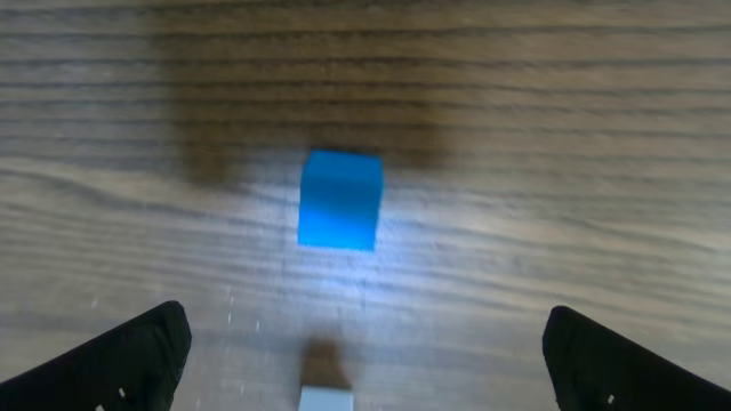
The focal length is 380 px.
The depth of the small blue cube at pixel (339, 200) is 125 mm.
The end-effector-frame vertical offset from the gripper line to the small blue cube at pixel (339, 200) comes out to 18 mm up.
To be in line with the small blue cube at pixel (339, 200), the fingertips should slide 9 mm left.
